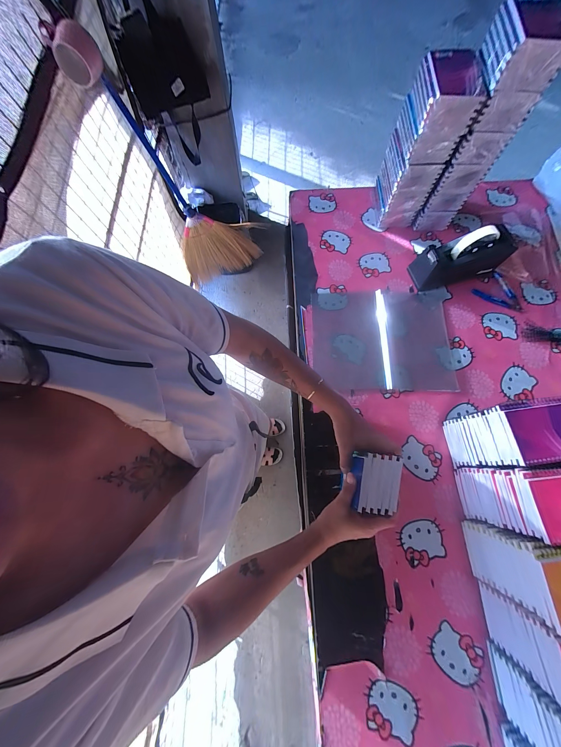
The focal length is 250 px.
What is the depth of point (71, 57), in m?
0.591
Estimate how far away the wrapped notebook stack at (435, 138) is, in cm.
58.1
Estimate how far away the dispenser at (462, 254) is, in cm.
59.6
